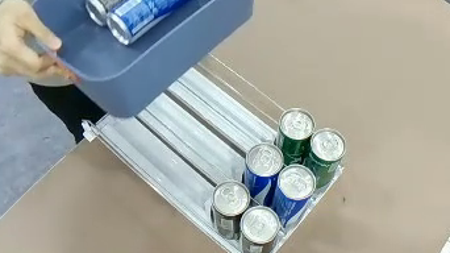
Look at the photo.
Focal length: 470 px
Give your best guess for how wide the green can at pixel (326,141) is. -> 4.7 centimetres.
